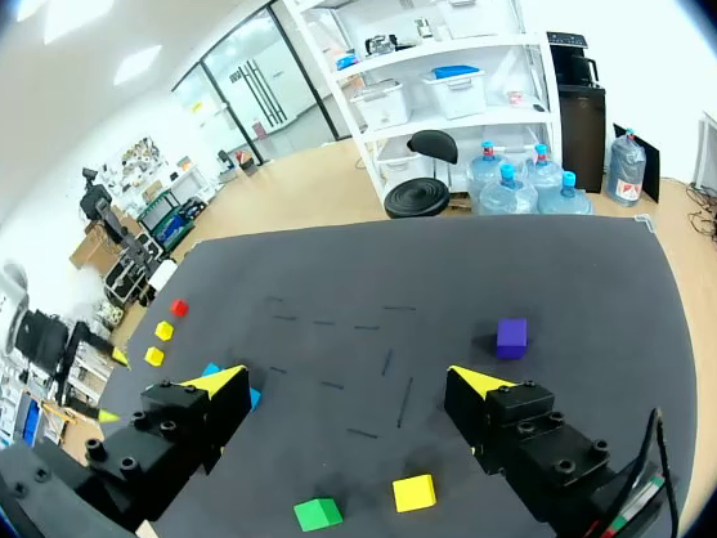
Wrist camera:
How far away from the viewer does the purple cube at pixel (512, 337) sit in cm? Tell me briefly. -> Close to 22.8 cm.
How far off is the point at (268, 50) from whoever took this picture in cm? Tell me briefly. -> 252.6 cm.
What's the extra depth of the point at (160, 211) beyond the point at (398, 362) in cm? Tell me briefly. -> by 309.8 cm
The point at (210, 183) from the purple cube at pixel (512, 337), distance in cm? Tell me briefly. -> Just about 494.6 cm.
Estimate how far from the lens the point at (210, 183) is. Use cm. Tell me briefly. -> Estimated at 406.1 cm.
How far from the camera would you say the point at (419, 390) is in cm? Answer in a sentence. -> It's 25.8 cm away.
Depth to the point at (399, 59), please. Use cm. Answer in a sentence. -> The depth is 103.0 cm.
